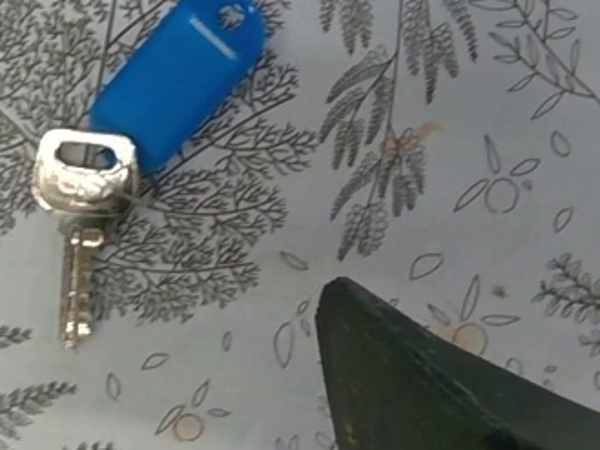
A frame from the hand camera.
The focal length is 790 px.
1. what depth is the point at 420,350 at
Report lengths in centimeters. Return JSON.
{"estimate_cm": 10.9}
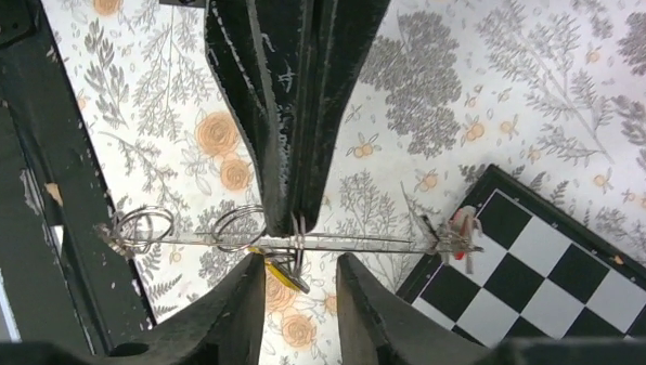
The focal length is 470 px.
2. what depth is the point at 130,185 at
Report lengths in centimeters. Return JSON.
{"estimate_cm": 42.2}
